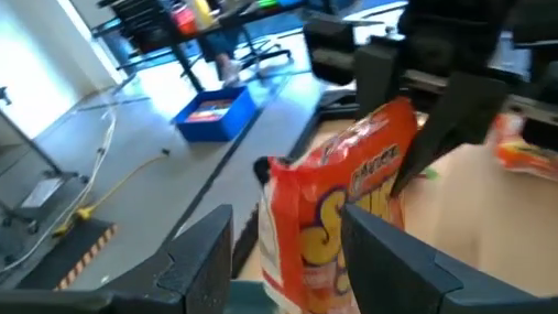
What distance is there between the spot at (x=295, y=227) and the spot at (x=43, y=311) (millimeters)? 116 millimeters
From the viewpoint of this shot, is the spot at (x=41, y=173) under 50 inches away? No
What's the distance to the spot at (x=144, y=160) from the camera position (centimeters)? 289 centimeters
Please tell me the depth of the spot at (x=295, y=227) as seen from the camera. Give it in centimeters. 14 centimeters
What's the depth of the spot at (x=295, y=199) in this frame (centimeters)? 14 centimeters
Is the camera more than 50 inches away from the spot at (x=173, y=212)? Yes
